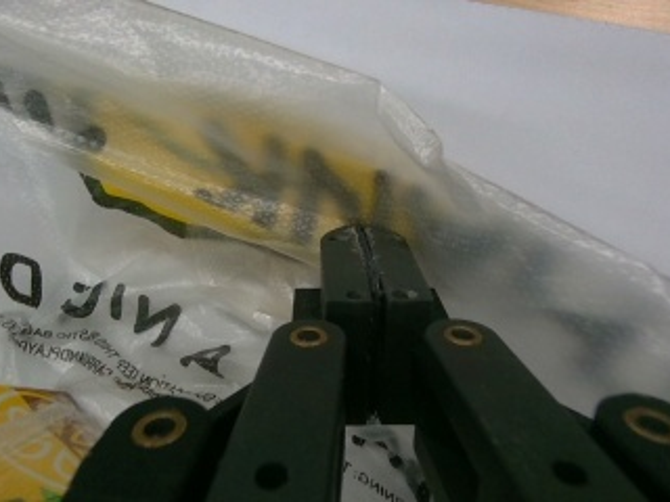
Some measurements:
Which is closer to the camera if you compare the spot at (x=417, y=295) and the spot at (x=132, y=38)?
spot at (x=417, y=295)

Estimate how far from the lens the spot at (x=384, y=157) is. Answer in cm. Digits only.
12.0

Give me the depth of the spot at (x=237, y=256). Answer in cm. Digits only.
11.6

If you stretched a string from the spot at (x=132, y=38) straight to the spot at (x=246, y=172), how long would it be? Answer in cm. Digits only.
7.7

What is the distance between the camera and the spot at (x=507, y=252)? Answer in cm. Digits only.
10.8

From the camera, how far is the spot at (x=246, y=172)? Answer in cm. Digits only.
12.8

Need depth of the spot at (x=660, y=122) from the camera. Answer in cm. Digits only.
13.1

